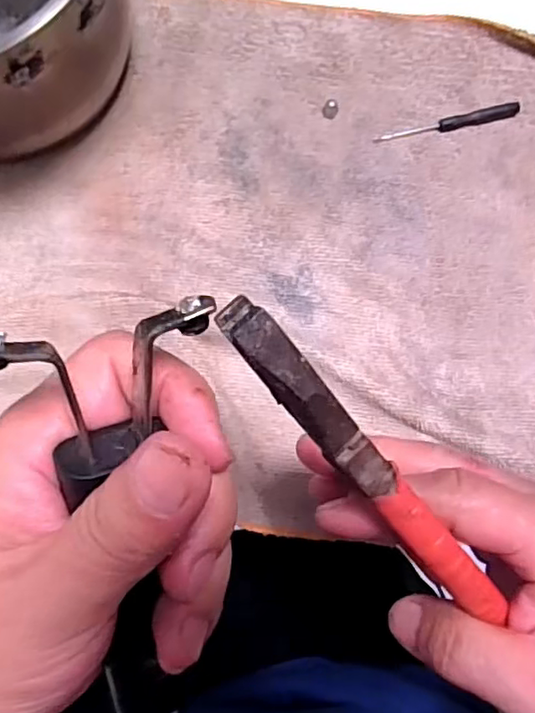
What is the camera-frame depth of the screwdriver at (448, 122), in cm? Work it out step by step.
Edge pixels: (375, 143), (520, 107)
Real size across the view ≈ 8.4 cm
Size in pixels = √((520 − 375)² + (143 − 107)²) = 149 px
Focal length ≈ 610 px
Distance from the camera = focal length × real size ÷ size in pixels = 610 × 8.4 ÷ 149 = 34.4 cm
